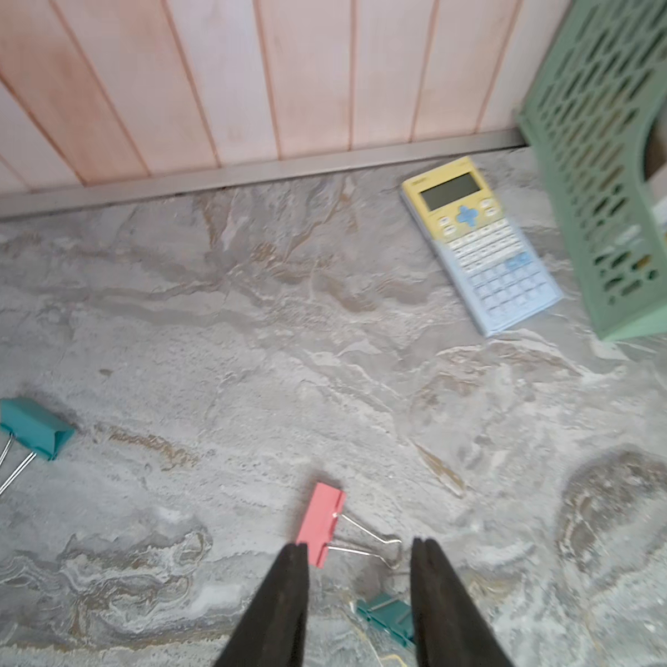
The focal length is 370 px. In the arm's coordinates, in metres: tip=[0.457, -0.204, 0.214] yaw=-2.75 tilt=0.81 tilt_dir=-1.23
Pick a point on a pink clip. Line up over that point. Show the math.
Pink clip: pixel (320, 522)
Going straight down, the gripper lands at: (345, 506)
Error right in the picture ~ -0.017 m
Error up in the picture ~ -0.010 m
Picture right, in the arm's axes = (cos(yaw), sin(yaw)) = (cos(-2.75), sin(-2.75)) = (-0.924, -0.382)
Picture up, in the arm's axes = (-sin(yaw), cos(yaw)) = (0.382, -0.924)
Move = error right * picture right + error up * picture up = -0.017 * (-0.924, -0.382) + (-0.010) * (0.382, -0.924) = (0.012, 0.016) m
Target = tip + move = (0.457, -0.204) + (0.012, 0.016) = (0.469, -0.188) m
Length of the move = sqrt(0.012**2 + 0.016**2) = 0.02000 m
Lined up before moving (within 0.02 m)? 0.02000 >= 0.02, so no
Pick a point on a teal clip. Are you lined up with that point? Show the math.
Teal clip: pixel (386, 617)
Going straight down, the gripper lands at: (345, 506)
Error right in the picture ~ 0.027 m
Error up in the picture ~ -0.062 m
Picture right, in the arm's axes = (cos(yaw), sin(yaw)) = (cos(-2.75), sin(-2.75)) = (-0.924, -0.382)
Picture up, in the arm's axes = (-sin(yaw), cos(yaw)) = (0.382, -0.924)
Move = error right * picture right + error up * picture up = 0.027 * (-0.924, -0.382) + (-0.062) * (0.382, -0.924) = (-0.049, 0.047) m
Target = tip + move = (0.457, -0.204) + (-0.049, 0.047) = (0.408, -0.157) m
Length of the move = sqrt((-0.049)**2 + 0.047**2) = 0.068 m
Lined up (within 0.02 m)? 0.068 >= 0.02, so no
